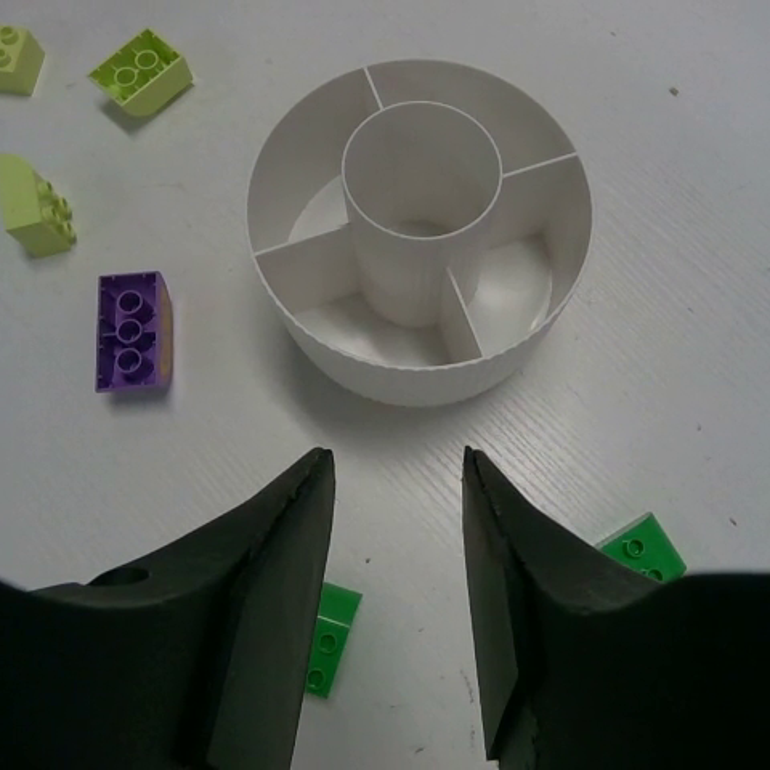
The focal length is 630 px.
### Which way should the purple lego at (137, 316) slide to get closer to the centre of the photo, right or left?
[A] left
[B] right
B

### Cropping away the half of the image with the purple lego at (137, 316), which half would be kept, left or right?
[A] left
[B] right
B

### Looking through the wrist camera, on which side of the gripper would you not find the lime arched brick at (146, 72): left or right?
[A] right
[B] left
A

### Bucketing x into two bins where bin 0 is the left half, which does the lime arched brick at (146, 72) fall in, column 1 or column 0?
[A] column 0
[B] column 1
A

